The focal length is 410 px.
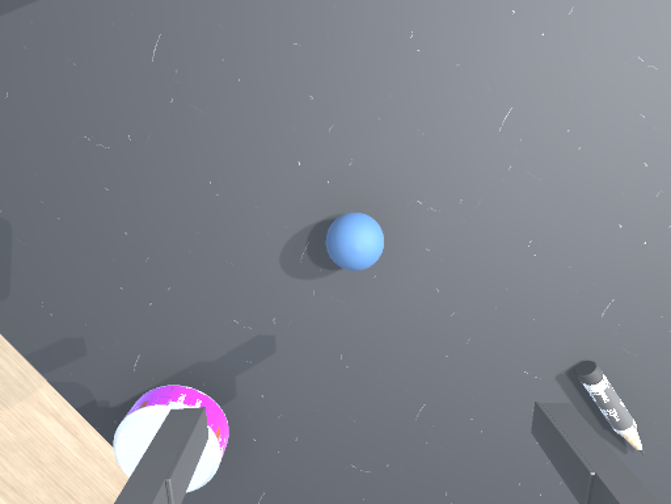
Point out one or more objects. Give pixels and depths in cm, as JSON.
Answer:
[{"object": "can", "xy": [151, 419], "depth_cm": 31.5}, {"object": "marker", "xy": [608, 402], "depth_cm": 32.8}, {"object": "ball", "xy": [354, 242], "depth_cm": 27.0}]

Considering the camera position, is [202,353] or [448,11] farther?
[202,353]

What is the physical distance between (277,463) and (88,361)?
18.3 cm

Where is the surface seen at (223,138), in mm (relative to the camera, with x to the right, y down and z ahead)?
(-79, -80, 291)

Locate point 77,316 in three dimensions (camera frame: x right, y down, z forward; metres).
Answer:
(-0.206, 0.052, 0.330)

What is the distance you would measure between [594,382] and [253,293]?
0.28 metres

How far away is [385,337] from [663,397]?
0.24 m

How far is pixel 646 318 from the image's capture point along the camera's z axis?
32.7 centimetres

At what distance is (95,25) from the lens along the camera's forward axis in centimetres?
27.2

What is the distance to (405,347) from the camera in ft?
1.10

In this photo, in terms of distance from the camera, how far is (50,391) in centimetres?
136.5

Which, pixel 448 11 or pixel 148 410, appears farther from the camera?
pixel 148 410

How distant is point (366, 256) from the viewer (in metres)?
0.27

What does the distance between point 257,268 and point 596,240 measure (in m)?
0.26

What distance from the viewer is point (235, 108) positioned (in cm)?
28.5

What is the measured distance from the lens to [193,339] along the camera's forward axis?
1.099 feet

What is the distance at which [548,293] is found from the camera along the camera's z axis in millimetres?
321

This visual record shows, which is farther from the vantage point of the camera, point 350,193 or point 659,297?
point 659,297
